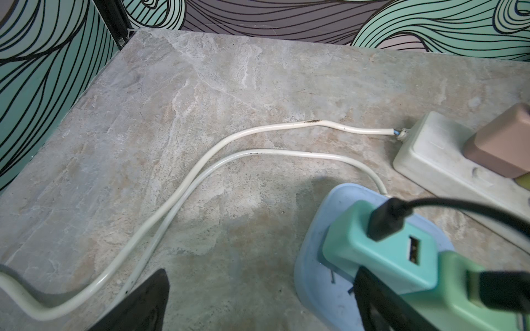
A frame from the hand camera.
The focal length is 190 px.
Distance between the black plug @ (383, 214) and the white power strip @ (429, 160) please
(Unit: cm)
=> Looks like 14 cm.
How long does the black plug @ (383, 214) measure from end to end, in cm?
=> I'd put the black plug @ (383, 214) at 2 cm.
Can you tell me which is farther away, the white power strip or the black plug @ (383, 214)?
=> The white power strip is further away.
